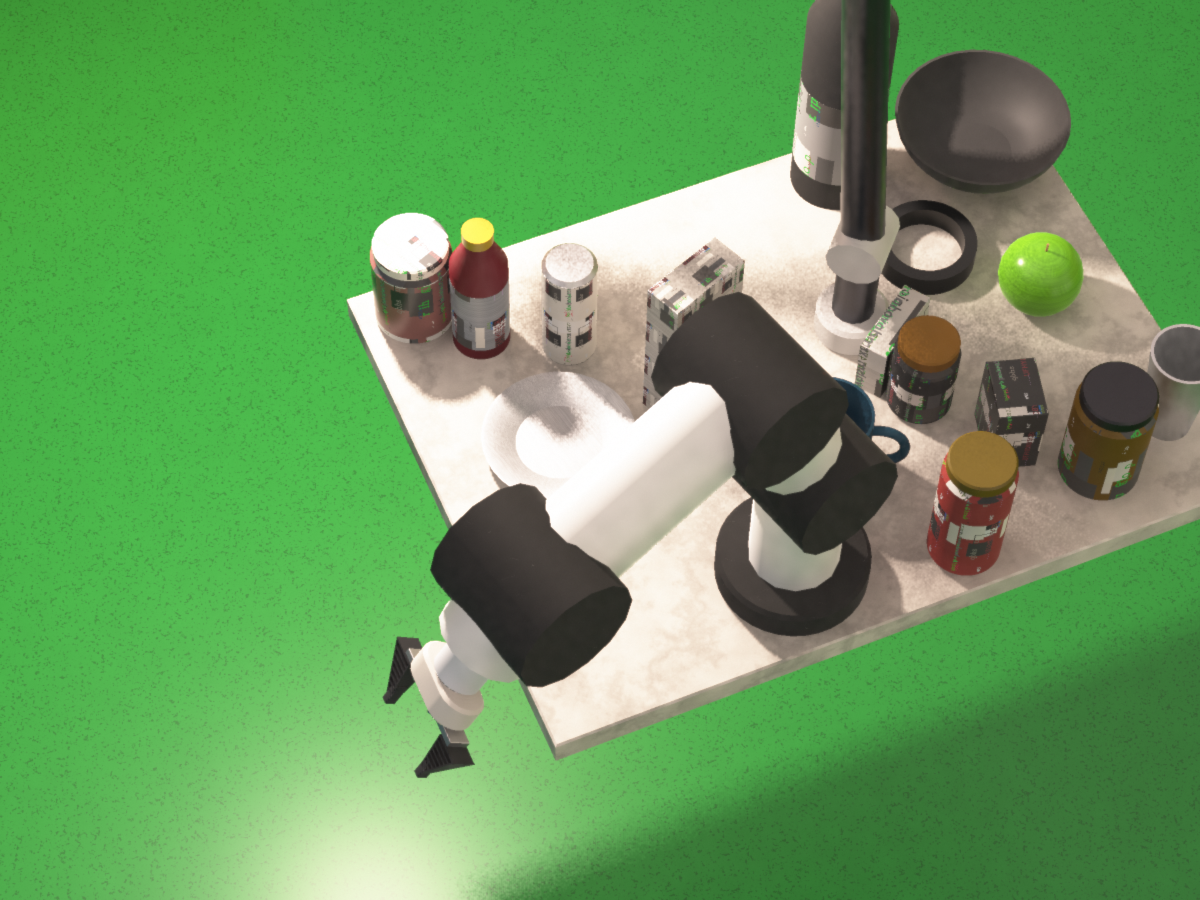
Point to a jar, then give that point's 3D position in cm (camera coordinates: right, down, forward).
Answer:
(924, 369), at (30.3, -7.5, 260.5)

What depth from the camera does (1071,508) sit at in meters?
2.633

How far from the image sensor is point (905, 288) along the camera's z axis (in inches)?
105.79

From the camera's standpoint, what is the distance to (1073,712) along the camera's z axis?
11.078 ft

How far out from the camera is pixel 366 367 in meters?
3.643

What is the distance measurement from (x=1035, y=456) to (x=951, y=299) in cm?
20.7

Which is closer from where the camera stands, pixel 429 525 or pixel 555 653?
pixel 555 653

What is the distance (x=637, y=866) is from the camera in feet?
10.688

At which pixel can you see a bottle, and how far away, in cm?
(479, 292), 262.7 cm

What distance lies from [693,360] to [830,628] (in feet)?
1.390

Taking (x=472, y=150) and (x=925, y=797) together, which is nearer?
(x=925, y=797)

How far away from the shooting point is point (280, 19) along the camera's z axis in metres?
3.972

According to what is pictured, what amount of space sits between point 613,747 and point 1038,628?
1.806 feet

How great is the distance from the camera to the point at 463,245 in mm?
2608

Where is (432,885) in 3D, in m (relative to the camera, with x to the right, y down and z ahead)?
(-0.195, 0.506, 3.241)

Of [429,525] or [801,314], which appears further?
[429,525]

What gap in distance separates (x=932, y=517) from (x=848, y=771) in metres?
0.832

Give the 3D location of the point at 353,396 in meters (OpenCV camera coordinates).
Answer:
(-0.319, -0.069, 3.617)

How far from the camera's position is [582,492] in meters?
2.185
